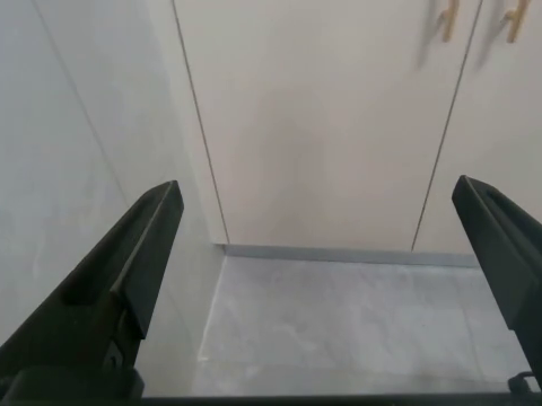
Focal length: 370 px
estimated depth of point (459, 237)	70.5 cm
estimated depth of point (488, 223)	10.9 cm
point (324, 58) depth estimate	50.0 cm
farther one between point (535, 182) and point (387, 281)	Point (387, 281)
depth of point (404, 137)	56.6 cm
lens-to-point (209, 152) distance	62.7 cm
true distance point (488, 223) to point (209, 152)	55.2 cm
